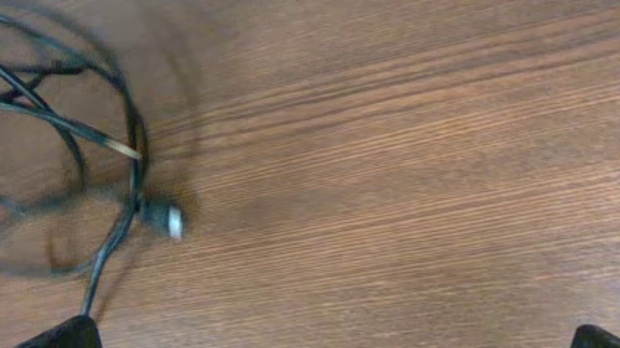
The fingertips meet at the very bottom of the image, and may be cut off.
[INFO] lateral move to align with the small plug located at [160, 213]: 126 millimeters left
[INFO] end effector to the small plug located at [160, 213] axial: 220 millimeters
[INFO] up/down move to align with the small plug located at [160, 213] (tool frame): 96 millimeters down
